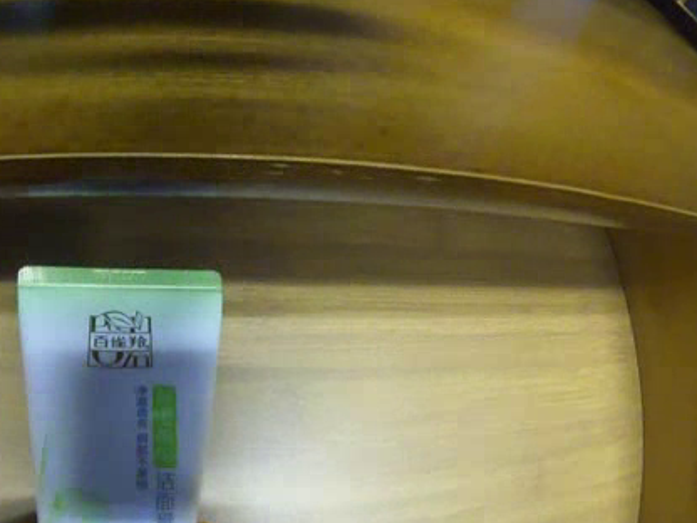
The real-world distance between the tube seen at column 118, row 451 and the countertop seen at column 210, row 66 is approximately 8.6 cm.
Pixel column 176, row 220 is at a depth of 20.0 cm.
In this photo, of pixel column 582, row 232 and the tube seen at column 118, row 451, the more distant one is pixel column 582, row 232.
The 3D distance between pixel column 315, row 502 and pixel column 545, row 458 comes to 11.0 cm.
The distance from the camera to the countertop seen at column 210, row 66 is 8.7 cm.
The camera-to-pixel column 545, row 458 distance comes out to 22.0 cm.
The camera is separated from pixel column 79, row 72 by 7.8 cm.
